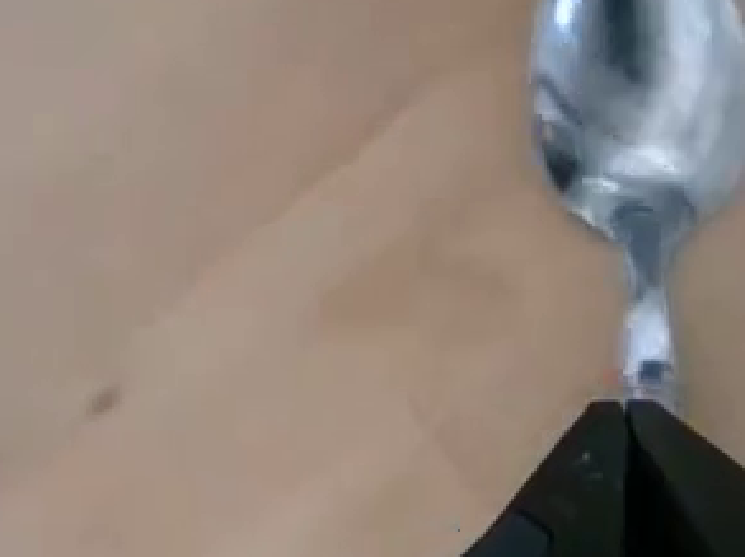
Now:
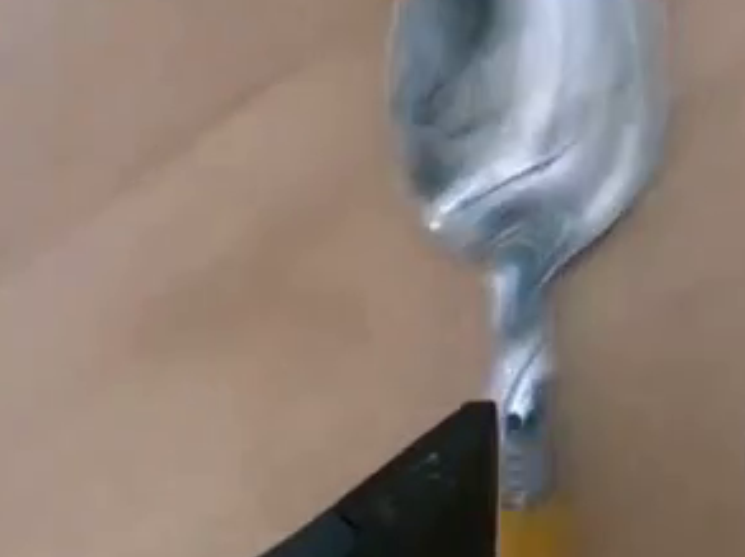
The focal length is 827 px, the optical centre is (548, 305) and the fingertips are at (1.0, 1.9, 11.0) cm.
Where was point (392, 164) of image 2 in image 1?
[532, 152]
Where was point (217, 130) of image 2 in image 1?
[380, 134]
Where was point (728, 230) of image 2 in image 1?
out of view
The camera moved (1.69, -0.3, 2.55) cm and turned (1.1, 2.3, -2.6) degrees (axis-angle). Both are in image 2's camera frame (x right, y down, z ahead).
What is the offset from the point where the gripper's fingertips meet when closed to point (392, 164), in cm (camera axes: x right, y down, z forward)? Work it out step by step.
Match in image 1: (532, 152)
Lens distortion: small
Without the rotation = (532, 152) rotated by (-1.1, -2.3, 2.6) degrees = (505, 167)
Parallax in x = 505 − 392 = 113 px
Pixels from centre = 505 − 548 = -43 px
Depth = (focal length × move right − pixels from centre × move ahead) ÷ parallax = (827 × 1.69 − (-43) × 2.55) ÷ 113 = (1397.63 − (-109.65)) ÷ 113 = 1507.28 ÷ 113 = 13.3 cm
Right of the camera = (x − centre x) × depth ÷ focal length = (392 − 548) × 13.3 ÷ 827 = -2.5 cm
Down from the camera = (y − centre y) × depth ÷ focal length = (164 − 305) × 13.3 ÷ 827 = -2.3 cm
Offset = (right, down, depth) − fingertips = (-2.5, -2.3, 13.3) − (1.0, 1.9, 11.0) = (-3.5, -4.2, 2.3) cm
Between the fingers? no
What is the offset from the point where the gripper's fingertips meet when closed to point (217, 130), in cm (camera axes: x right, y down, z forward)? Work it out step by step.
Match in image 1: (380, 134)
Lens distortion: small
Without the rotation = (380, 134) rotated by (-1.1, -2.3, 2.6) degrees = (354, 141)
Parallax in x = 354 − 217 = 137 px
Pixels from centre = 354 − 548 = -194 px
Depth = (focal length × move right − pixels from centre × move ahead) ÷ parallax = (827 × 1.69 − (-194) × 2.55) ÷ 137 = (1397.63 − (-494.7)) ÷ 137 = 1892.33 ÷ 137 = 13.8 cm
Right of the camera = (x − centre x) × depth ÷ focal length = (217 − 548) × 13.8 ÷ 827 = -5.5 cm
Down from the camera = (y − centre y) × depth ÷ focal length = (130 − 305) × 13.8 ÷ 827 = -2.9 cm
Offset = (right, down, depth) − fingertips = (-5.5, -2.9, 13.8) − (1.0, 1.9, 11.0) = (-6.5, -4.8, 2.8) cm
Between the fingers? no
